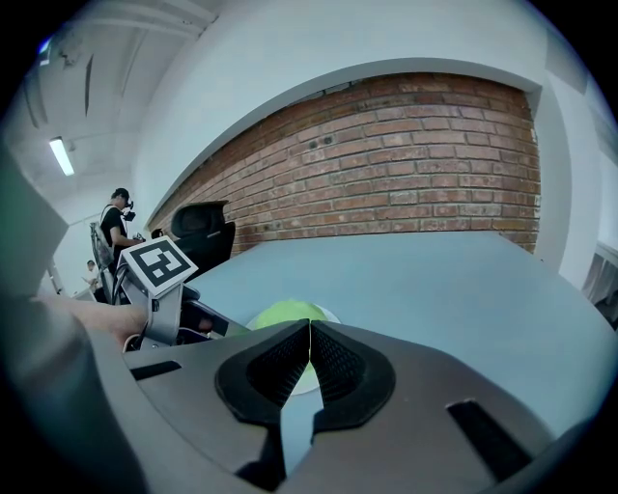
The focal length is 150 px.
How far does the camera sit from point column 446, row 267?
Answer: Approximately 27.1 cm.
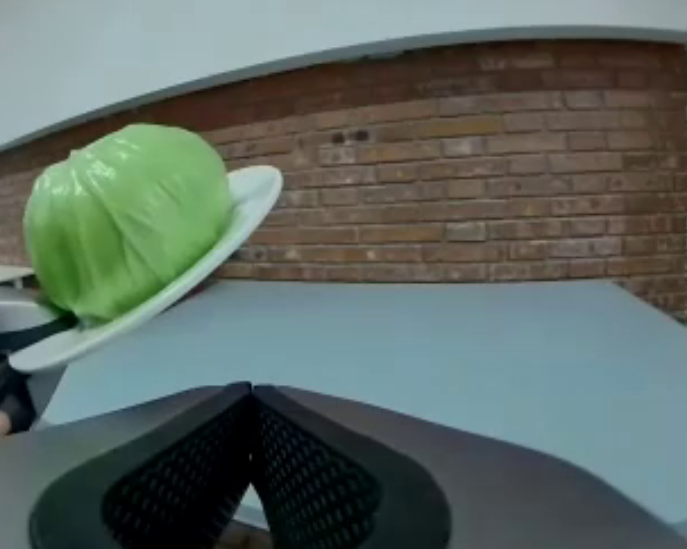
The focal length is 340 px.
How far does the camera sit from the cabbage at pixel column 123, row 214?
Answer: Approximately 9.9 cm.
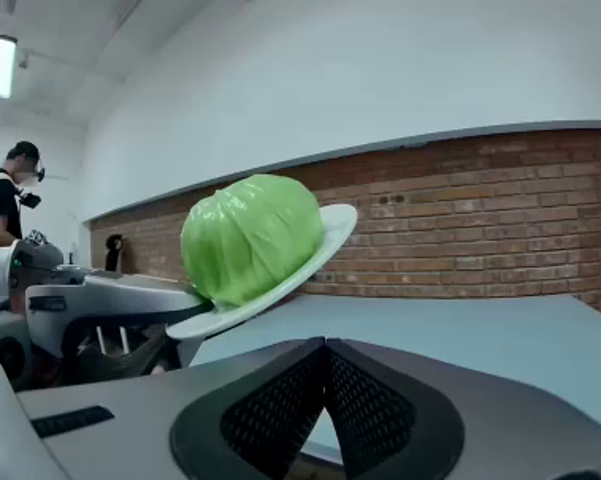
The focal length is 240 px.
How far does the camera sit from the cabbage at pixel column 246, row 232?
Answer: Approximately 12.5 cm.
